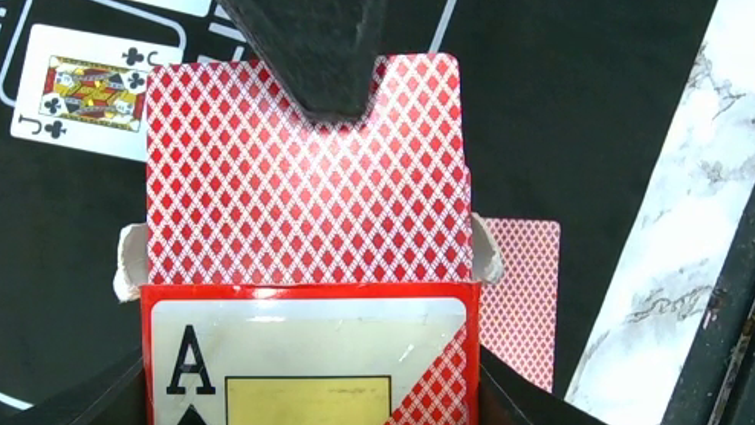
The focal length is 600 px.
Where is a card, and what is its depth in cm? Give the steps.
Pixel: (81, 100)
Edges: (84, 149), (106, 38)
Apparent span = √((106 − 84)² + (149 − 38)²) = 113 px
True span ≈ 6.1 cm
Depth = focal length × true span ÷ apparent span = 600 × 6.1 ÷ 113 = 32.4 cm
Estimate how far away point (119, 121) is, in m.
0.319
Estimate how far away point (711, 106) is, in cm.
29.1
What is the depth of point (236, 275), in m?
0.115
